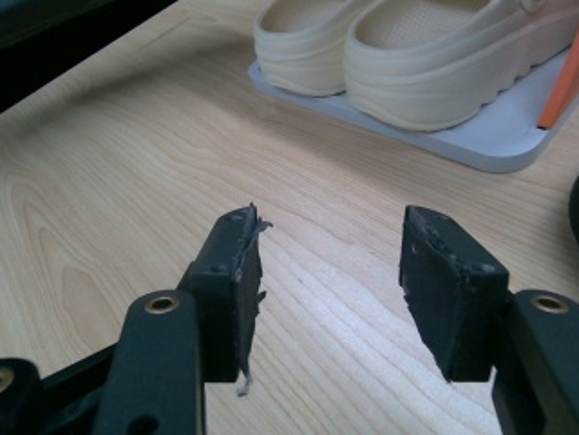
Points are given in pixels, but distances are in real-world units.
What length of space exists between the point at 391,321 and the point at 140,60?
0.42 meters

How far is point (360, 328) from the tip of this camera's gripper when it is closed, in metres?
0.09

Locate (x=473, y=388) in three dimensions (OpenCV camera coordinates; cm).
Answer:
(7.4, 6.9, 15.5)

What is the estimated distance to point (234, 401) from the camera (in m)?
0.18

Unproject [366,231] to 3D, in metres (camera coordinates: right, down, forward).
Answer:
(0.043, 0.008, 0.217)

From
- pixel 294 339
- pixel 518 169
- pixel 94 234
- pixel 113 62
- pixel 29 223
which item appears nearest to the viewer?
pixel 294 339

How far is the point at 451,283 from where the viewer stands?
74 millimetres

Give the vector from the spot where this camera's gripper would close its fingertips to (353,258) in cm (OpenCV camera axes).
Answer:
(2.3, 1.5, 9.7)

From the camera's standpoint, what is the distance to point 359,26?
235mm

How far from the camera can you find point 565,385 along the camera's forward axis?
5.0 cm

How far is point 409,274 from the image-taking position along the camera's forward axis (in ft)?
0.32

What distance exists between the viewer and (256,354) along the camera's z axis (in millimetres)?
191

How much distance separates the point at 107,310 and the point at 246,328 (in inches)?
7.35

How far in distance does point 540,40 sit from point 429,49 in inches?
3.30

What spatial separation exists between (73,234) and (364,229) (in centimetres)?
21.3

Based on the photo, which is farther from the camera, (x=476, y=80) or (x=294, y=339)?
(x=476, y=80)

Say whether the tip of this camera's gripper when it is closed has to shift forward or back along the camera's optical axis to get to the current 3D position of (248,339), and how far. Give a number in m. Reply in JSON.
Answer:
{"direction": "back", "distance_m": 0.027}

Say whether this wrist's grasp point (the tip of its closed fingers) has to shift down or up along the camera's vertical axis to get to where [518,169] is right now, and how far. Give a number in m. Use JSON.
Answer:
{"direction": "up", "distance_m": 0.033}

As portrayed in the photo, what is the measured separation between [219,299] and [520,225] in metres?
0.17

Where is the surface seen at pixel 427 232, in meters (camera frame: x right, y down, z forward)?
(0.031, 0.003, 0.088)

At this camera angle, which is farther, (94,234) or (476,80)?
(94,234)

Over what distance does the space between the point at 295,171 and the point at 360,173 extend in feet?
0.15

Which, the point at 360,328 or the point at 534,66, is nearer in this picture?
the point at 360,328

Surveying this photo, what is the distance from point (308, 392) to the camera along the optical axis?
17.3 centimetres

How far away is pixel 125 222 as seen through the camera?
282mm

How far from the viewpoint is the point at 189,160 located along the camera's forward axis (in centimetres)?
30.7

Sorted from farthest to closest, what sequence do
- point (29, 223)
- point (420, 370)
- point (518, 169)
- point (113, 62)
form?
point (113, 62) → point (29, 223) → point (518, 169) → point (420, 370)
